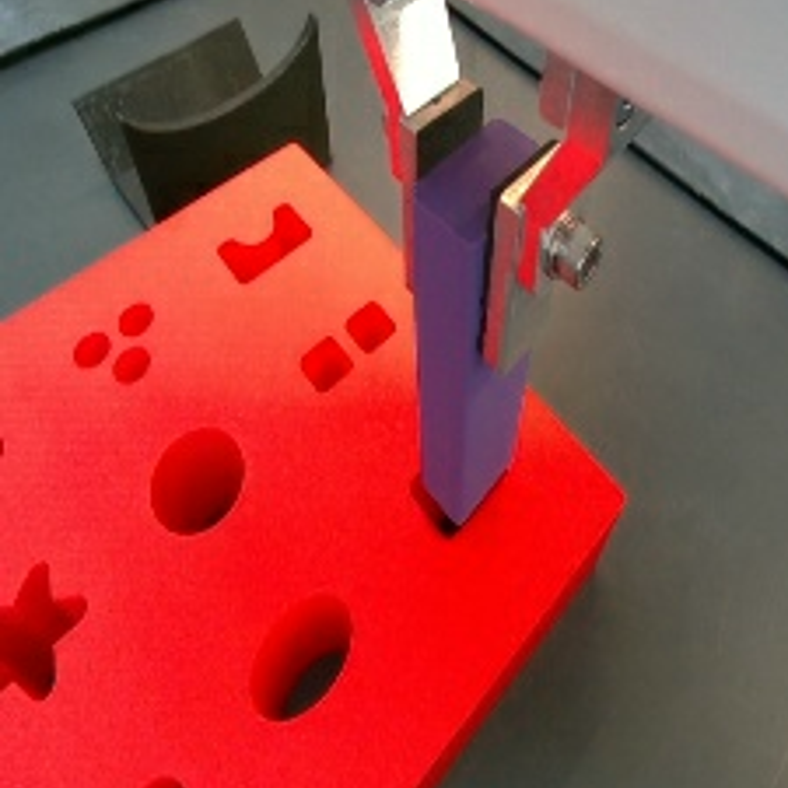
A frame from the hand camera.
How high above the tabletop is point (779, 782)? Its height is 0.0 inches.
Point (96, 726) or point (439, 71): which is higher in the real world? Point (439, 71) is higher.
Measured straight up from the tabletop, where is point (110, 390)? Its height is 2.0 inches.
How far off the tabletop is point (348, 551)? It's 2.0 inches up.
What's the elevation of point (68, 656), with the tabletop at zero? It's 2.0 inches up.
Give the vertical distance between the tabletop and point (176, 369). It's 2.0 inches up.
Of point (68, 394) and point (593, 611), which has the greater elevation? It's point (68, 394).
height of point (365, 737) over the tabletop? It's 2.0 inches up.
